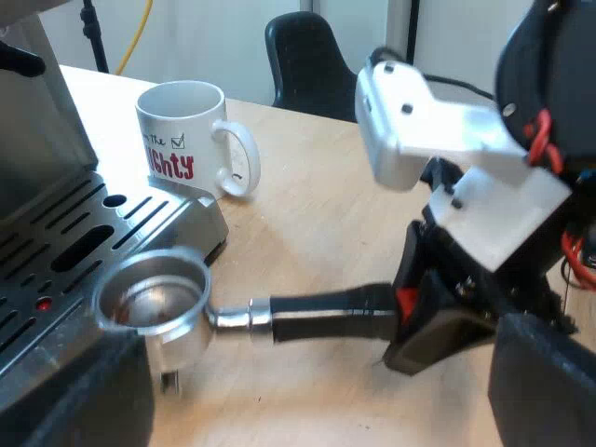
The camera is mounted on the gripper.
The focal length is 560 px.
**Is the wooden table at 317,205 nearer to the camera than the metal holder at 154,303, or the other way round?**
Between the metal holder at 154,303 and the wooden table at 317,205, the one that comes first in depth is the metal holder.

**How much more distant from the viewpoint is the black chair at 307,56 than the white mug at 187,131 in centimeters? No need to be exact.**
The front-to-back separation from the white mug at 187,131 back to the black chair at 307,56 is 59 centimeters.

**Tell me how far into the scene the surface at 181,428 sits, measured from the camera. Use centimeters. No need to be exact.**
The estimated depth of the surface at 181,428 from the camera is 36 centimeters.

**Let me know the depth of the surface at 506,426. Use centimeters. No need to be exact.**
The estimated depth of the surface at 506,426 from the camera is 11 centimeters.

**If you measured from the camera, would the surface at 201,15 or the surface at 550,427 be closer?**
The nearer to the camera, of the surface at 201,15 and the surface at 550,427, is the surface at 550,427.

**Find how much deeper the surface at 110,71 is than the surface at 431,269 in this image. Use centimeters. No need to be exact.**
The surface at 110,71 sits deeper in the scene than the surface at 431,269, by 123 centimeters.

